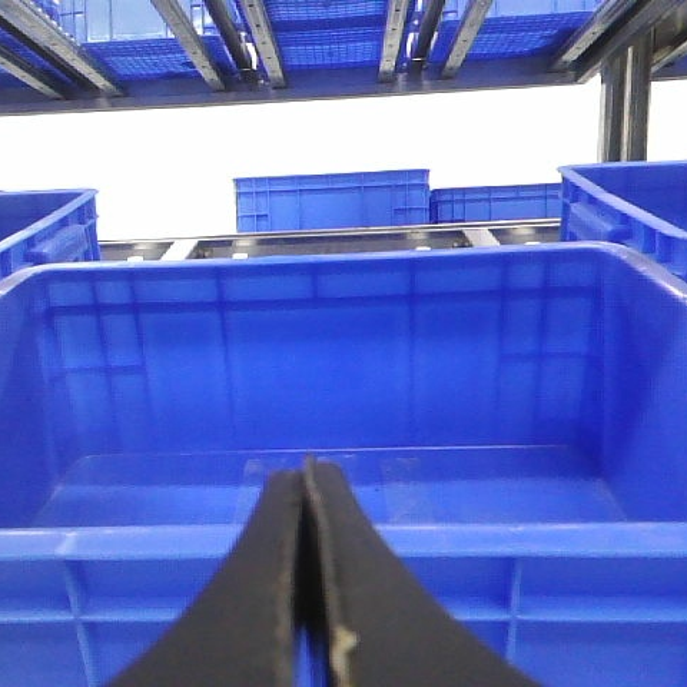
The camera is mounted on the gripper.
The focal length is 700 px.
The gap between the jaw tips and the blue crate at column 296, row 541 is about 3 centimeters.
